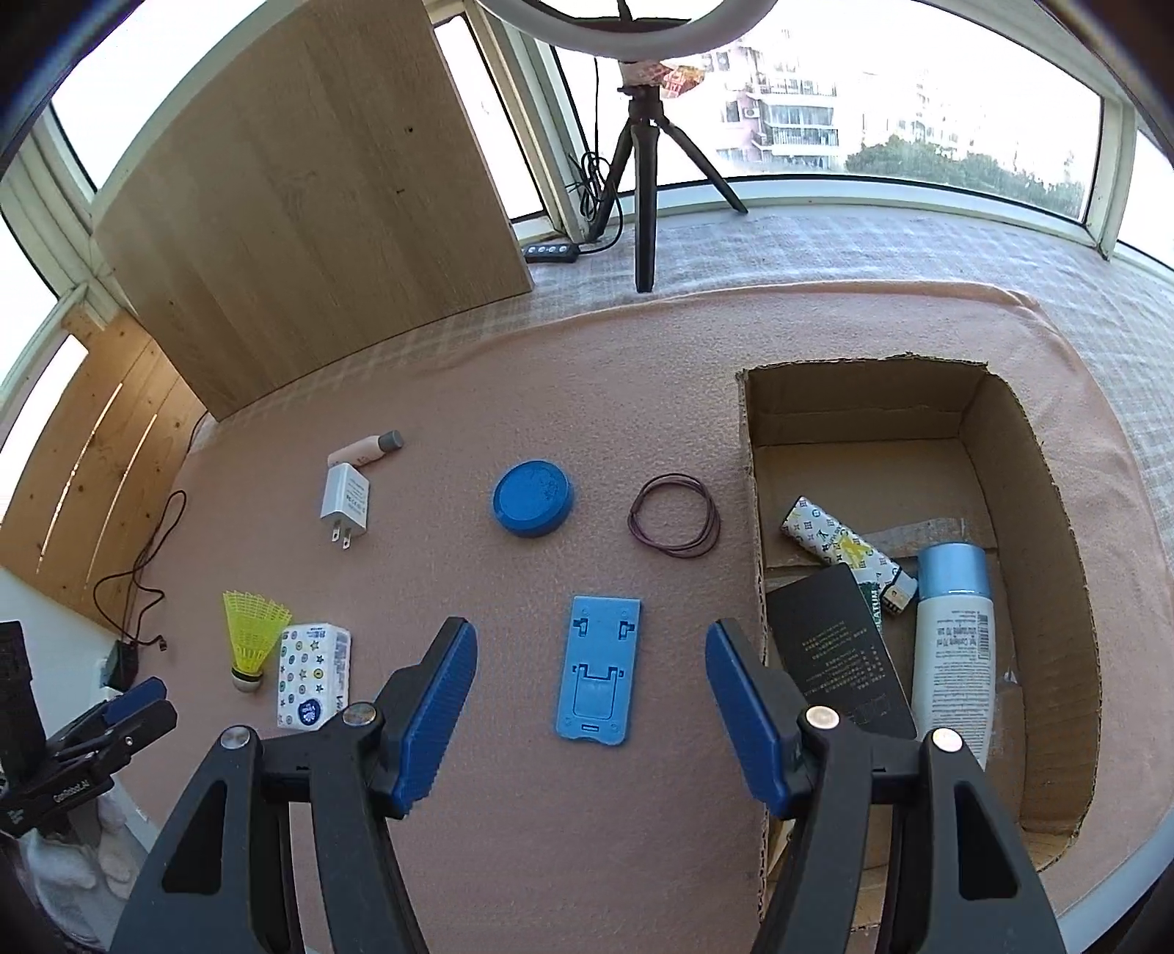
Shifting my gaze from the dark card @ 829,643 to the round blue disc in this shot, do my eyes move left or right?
Left

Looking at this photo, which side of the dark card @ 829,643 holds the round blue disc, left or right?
Left

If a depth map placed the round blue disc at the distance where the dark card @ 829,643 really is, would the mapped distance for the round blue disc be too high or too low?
Too low

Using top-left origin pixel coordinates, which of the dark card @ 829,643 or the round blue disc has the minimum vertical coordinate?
The round blue disc

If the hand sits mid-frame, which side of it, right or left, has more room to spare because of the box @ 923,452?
Left

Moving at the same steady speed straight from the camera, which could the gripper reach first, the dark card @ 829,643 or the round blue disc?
The dark card

